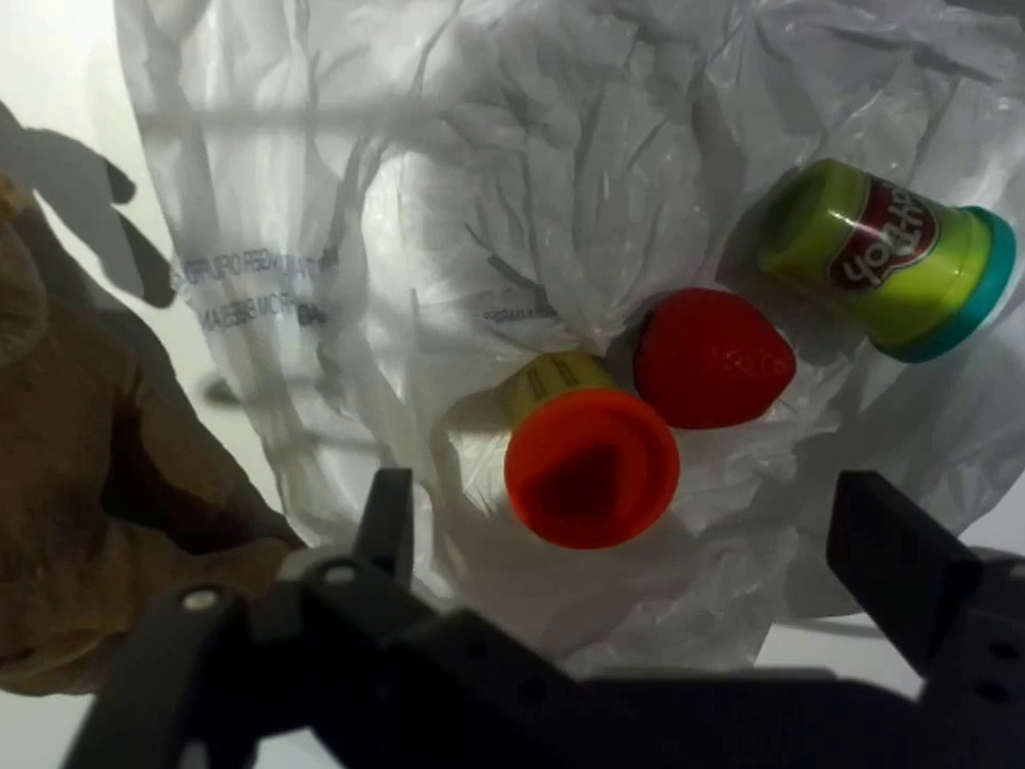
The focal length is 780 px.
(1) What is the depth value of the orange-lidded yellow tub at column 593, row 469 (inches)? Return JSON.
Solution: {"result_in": 9.0}
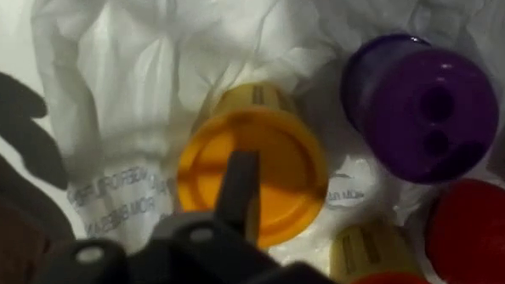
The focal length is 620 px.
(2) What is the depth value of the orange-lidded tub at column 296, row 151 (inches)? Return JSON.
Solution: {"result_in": 8.3}
